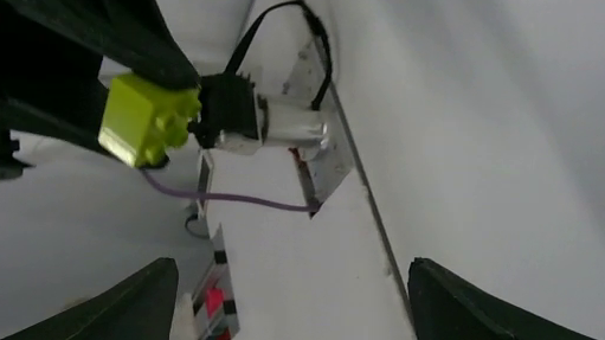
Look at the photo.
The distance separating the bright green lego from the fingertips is 7.9 cm.
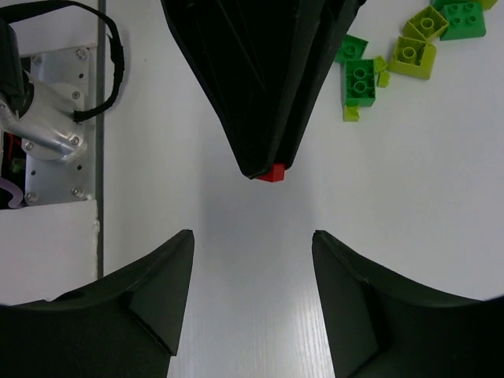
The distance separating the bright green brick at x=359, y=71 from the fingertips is 27.3 cm.
